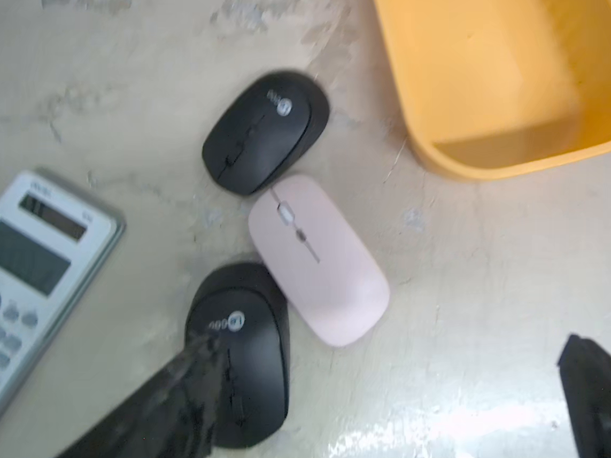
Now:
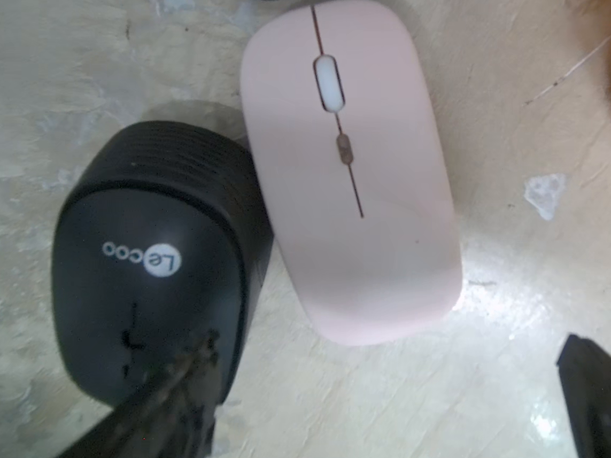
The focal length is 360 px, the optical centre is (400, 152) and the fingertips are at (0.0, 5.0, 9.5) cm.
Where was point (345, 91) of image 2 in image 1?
[294, 212]
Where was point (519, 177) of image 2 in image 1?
[397, 218]
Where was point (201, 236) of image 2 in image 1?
[250, 301]
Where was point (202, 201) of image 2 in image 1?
[247, 286]
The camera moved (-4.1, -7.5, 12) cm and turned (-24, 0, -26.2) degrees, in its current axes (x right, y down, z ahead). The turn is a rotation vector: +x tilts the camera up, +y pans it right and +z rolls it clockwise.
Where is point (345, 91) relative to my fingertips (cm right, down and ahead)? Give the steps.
Same point in image 1: (294, 212)
Lens distortion: small, but non-square pixels can throw off triangulation
Estimated depth ≈ 10.5 cm
Right of the camera = (x - centre x) * depth / focal length = (345 - 400) * 10.5 / 360 = -1.6 cm
Down from the camera = (y - centre y) * depth / focal length = (91 - 152) * 10.5 / 360 = -1.8 cm
Offset = (right, down, depth) - fingertips = (-1.6, -1.8, 10.5) - (0.0, 5.0, 9.5) = (-1.6, -6.8, 1.0) cm
Between the fingers? no
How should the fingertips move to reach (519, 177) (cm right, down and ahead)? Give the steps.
Same point in image 1: (397, 218)
Lens distortion: small
With the camera's turn undone = (397, 218) rotated by (24, 0, 26.2) degrees = (402, 62)
Disparity in x = 402 - 519 = -117 px
Pixels from centre = 402 - 400 = 2 px
Depth = (focal length * move right - pixels from centre * move ahead) / disparity = (360 * (-4.1) - 2 * 12) / (-117) = (-1476 - 24) / (-117) = -1500 / (-117) = 12.8 cm
Right of the camera = (x - centre x) * depth / focal length = (519 - 400) * 12.8 / 360 = 4.2 cm
Down from the camera = (y - centre y) * depth / focal length = (177 - 152) * 12.8 / 360 = 0.9 cm
Offset = (right, down, depth) - fingertips = (4.2, 0.9, 12.8) - (0.0, 5.0, 9.5) = (4.2, -4.1, 3.3) cm
Between the fingers? no
